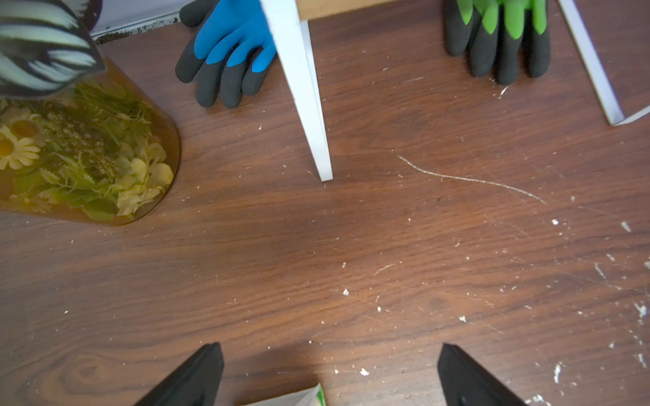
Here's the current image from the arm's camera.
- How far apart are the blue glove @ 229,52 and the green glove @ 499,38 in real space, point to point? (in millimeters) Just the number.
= 283
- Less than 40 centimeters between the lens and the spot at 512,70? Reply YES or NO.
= YES
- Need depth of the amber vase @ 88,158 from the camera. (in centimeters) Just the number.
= 18.0
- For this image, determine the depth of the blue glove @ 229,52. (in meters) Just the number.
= 0.252
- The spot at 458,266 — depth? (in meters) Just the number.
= 0.210
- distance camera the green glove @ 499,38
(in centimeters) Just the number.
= 23.1
